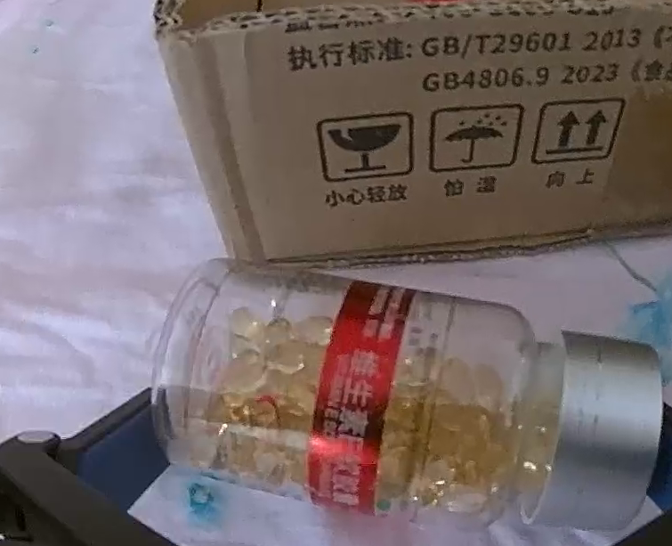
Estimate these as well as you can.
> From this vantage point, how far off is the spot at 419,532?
13.4 centimetres.
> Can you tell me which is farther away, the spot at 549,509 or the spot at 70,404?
The spot at 70,404.
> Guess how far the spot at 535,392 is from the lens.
10.9 centimetres.
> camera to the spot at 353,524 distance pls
13.7 centimetres.
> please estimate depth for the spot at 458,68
12.3 centimetres.
